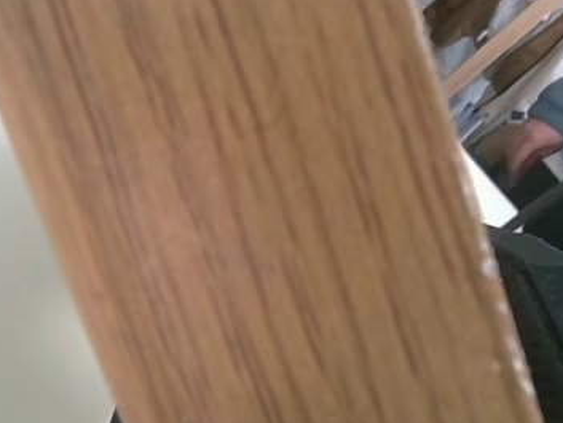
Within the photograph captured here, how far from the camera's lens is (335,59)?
54 mm

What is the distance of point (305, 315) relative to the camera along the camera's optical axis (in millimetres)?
56

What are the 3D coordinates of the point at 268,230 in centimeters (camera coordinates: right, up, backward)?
(-0.1, -0.2, -5.5)

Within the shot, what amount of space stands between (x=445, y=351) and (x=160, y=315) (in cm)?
2.6

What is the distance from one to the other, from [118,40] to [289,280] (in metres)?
0.026

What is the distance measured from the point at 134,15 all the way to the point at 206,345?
3.0 centimetres

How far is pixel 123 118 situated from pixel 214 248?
0.014 meters

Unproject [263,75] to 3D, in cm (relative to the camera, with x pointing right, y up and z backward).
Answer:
(-0.1, 1.2, -5.4)

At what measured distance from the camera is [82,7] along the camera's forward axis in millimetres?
55

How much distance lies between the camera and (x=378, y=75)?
0.054 meters

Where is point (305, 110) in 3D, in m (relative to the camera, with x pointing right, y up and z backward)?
(0.002, 0.009, -0.055)

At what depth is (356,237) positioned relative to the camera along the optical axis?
0.055 m

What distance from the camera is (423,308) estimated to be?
0.182 ft

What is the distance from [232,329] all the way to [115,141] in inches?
0.76

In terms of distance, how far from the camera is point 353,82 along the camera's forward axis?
0.178 feet

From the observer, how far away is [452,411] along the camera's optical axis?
0.056 metres

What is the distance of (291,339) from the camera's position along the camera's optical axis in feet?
0.185
